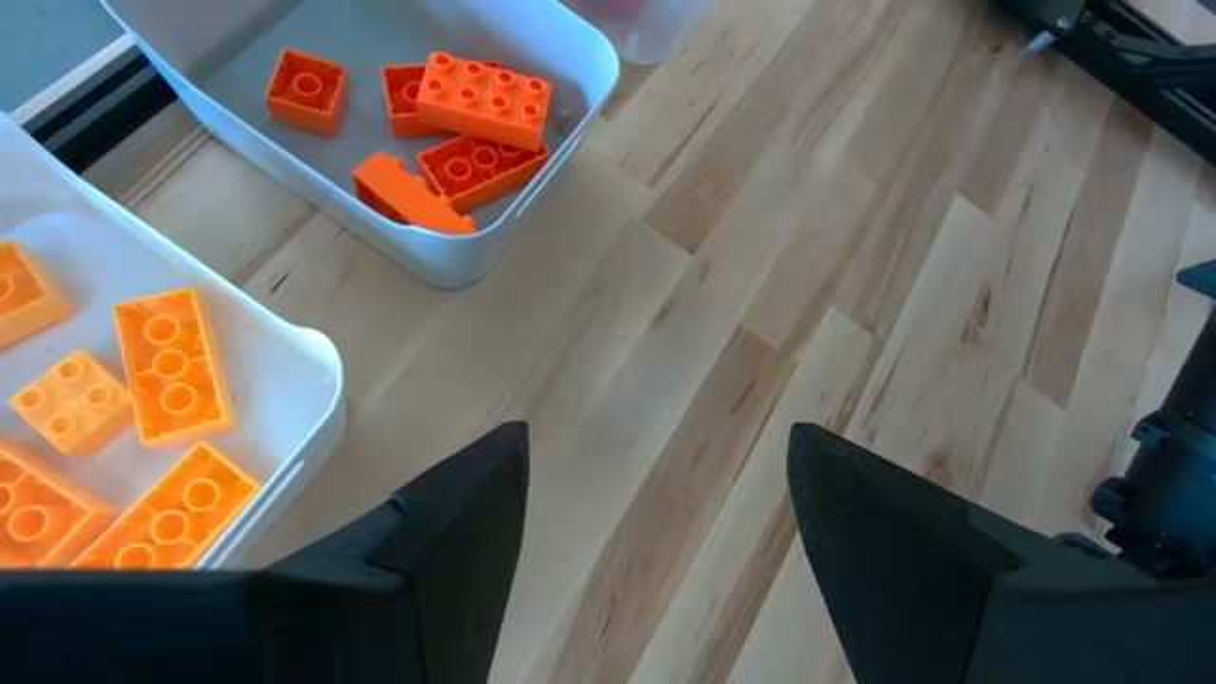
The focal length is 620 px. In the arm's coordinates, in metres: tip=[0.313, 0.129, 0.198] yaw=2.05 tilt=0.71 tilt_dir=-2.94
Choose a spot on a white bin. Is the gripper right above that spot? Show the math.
White bin: at (287, 382)
Where the gripper would land: (535, 521)
Error right in the image ≈ -0.122 m
Error up in the image ≈ 0.061 m
Image right, in the arm's axes = (cos(yaw), sin(yaw)) = (cos(2.05), sin(2.05)) = (-0.461, 0.887)
Image up, in the arm's axes = (-sin(yaw), cos(yaw)) = (-0.887, -0.461)
Move = error right · image right + error up · image up = -0.122 · (-0.461, 0.887) + 0.061 · (-0.887, -0.461) = (0.002, -0.136) m
Target = tip + move = (0.313, 0.129) + (0.002, -0.136) = (0.315, -0.007) m
Distance to move = √(0.002² + (-0.136)²) = 0.136 m
Lined up (within 0.02 m)? 0.136 ≥ 0.02, so no
